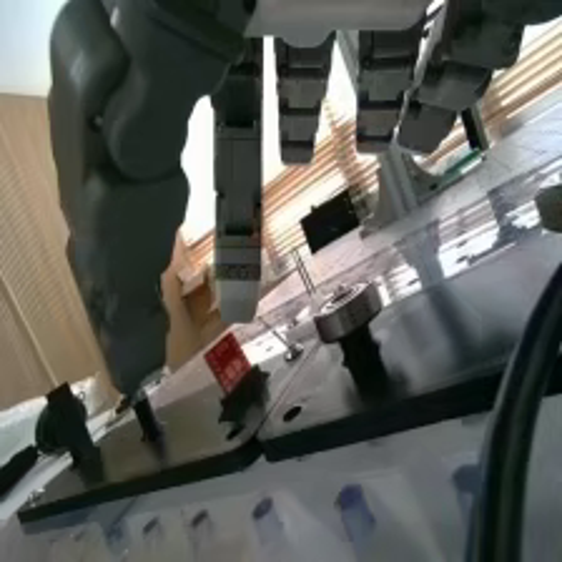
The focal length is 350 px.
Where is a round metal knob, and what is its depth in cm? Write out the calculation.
Pixel: (349, 312)
Endpoints: (316, 325), (377, 295)
Apparent span = √((377 − 316)² + (325 − 295)²) = 68 px
Physical span ≈ 2.2 cm
Depth = focal length × physical span / apparent span = 350 × 2.2 / 68 = 11.3 cm
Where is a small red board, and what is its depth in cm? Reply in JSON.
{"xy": [229, 365], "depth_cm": 15.3}
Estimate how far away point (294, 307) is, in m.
0.321
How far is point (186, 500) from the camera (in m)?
0.119
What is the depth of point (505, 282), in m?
0.105
